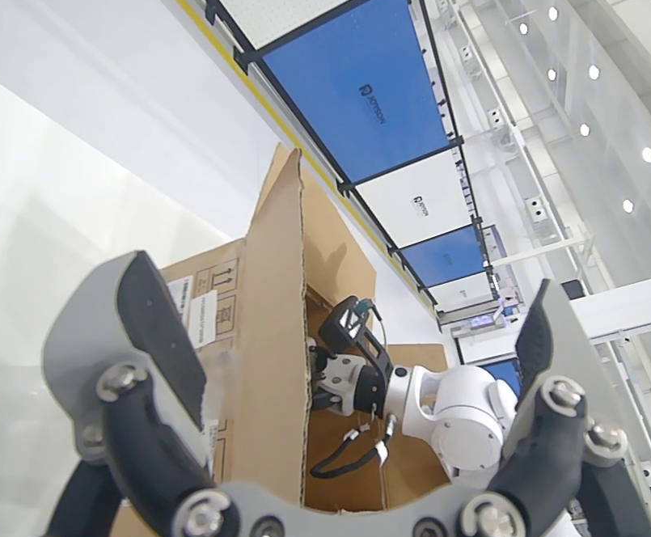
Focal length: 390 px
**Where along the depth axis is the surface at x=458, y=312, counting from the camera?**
6.06 meters

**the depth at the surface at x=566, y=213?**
6.39 meters

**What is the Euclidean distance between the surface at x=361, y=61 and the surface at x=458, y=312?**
4.56 meters

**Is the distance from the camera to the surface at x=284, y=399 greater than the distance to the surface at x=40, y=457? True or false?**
false

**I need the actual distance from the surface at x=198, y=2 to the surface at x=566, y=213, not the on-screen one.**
6.50 meters

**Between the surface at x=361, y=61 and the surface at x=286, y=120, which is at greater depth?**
the surface at x=286, y=120

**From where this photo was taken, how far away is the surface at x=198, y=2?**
2.11 meters

